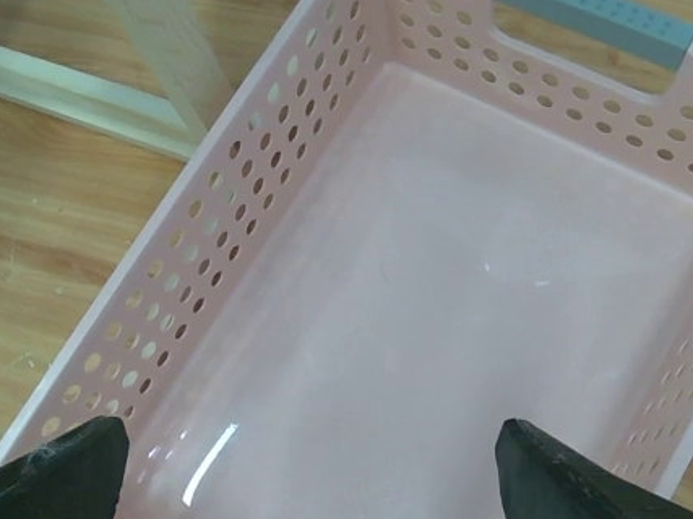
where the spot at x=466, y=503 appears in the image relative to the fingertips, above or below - Below
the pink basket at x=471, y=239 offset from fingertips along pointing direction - 17.4 cm
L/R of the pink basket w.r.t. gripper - Right
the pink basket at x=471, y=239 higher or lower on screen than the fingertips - Higher
